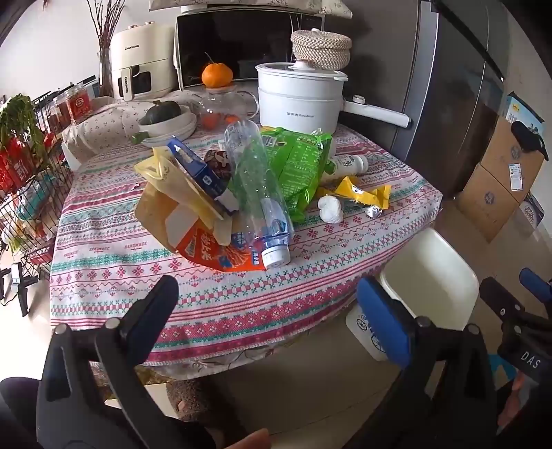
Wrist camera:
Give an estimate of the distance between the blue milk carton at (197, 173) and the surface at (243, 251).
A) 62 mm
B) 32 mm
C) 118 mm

C

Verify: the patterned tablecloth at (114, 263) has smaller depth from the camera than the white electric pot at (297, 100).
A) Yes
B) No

A

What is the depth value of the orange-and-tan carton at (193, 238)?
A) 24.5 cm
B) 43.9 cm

A

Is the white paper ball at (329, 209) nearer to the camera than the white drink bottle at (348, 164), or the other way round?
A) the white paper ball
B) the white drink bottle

A

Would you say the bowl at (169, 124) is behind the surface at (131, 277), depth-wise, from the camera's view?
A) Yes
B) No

A

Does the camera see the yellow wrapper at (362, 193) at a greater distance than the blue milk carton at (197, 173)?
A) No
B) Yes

B

